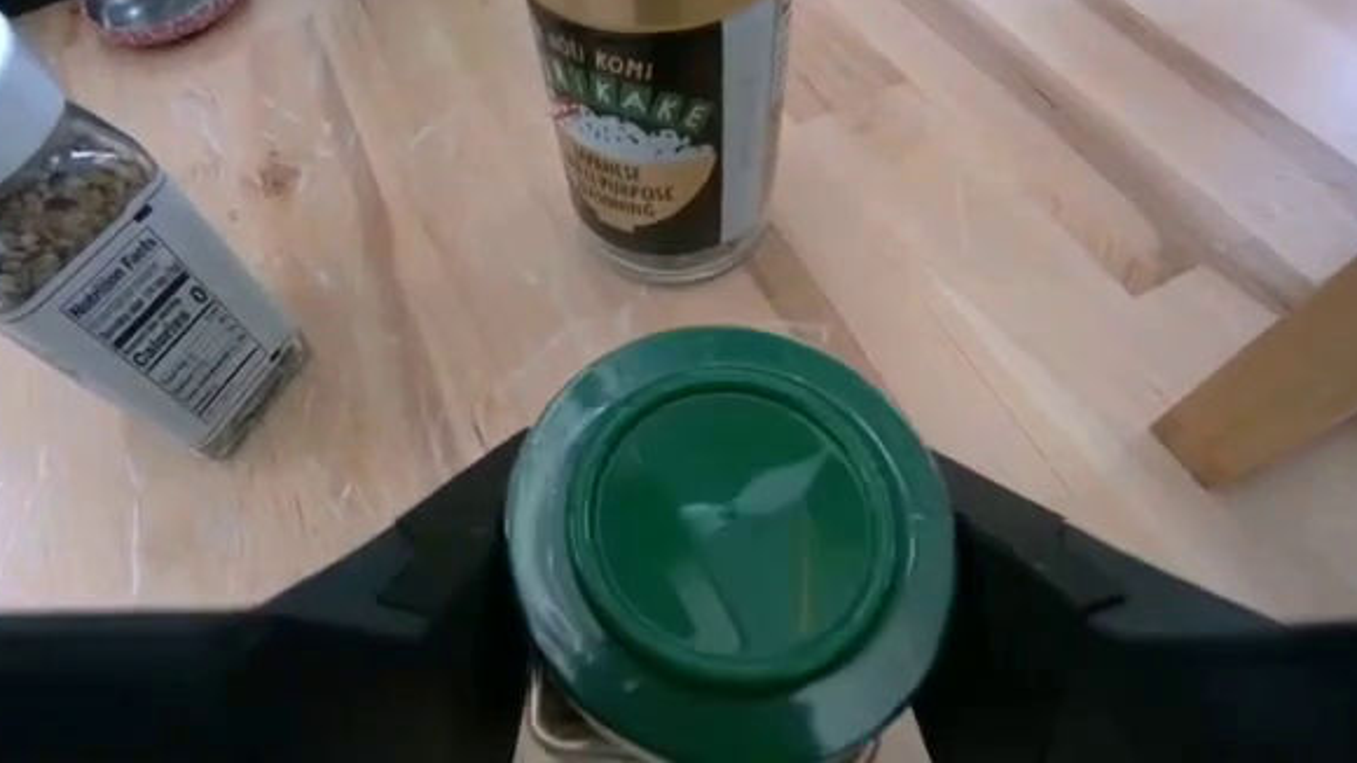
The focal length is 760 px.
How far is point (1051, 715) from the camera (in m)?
0.062
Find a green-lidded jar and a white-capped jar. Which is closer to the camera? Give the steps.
Green-lidded jar: pixel (728, 518), depth: about 7.2 cm
White-capped jar: pixel (47, 225), depth: about 13.9 cm
Depths: 7.2 < 13.9
Closer: green-lidded jar
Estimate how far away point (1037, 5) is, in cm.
27.0
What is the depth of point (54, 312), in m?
0.146
